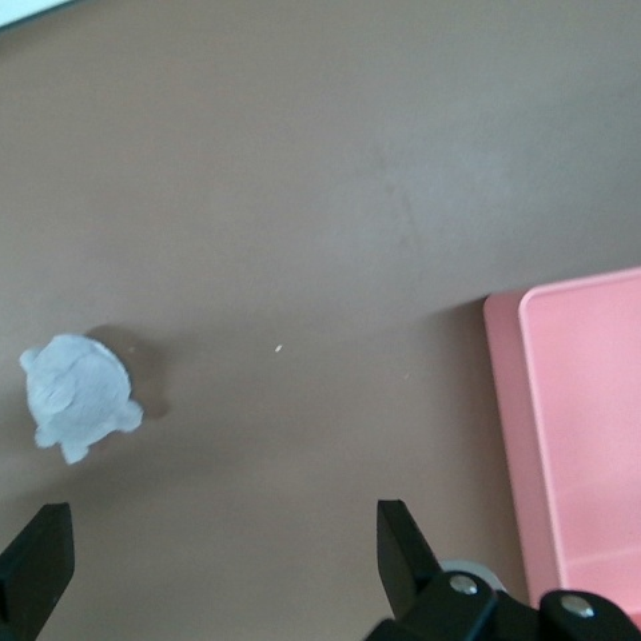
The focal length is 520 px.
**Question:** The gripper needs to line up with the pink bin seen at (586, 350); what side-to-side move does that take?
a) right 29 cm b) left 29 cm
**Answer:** a)

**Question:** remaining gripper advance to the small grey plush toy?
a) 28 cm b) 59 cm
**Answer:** a)

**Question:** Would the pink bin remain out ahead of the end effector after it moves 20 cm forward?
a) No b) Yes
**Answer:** b)

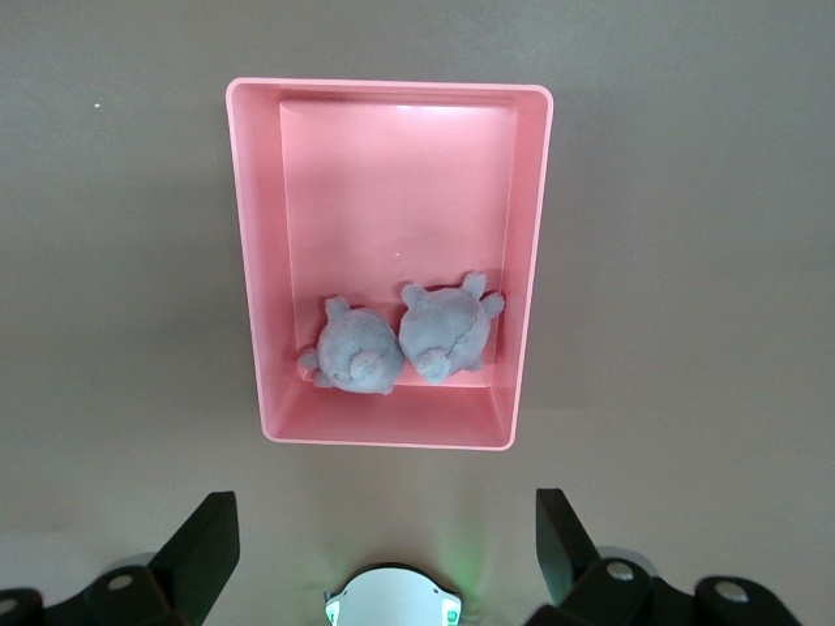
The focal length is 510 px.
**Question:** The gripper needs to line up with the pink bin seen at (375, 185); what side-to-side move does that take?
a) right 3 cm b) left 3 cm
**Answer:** b)

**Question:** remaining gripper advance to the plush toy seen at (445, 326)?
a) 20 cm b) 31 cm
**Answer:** b)

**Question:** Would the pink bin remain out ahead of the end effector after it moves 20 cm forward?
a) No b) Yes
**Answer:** b)

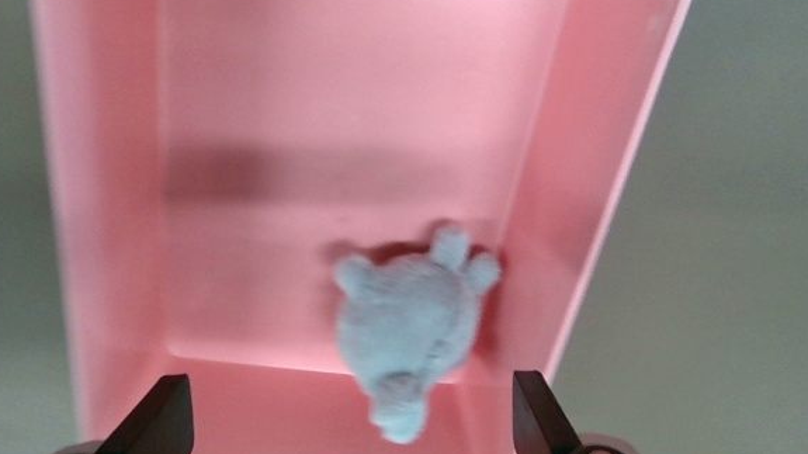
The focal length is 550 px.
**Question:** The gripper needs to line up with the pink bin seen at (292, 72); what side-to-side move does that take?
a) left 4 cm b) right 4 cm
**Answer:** a)

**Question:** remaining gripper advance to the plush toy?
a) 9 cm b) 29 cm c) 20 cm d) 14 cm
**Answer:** d)

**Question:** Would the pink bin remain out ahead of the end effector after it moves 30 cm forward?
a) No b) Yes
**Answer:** a)

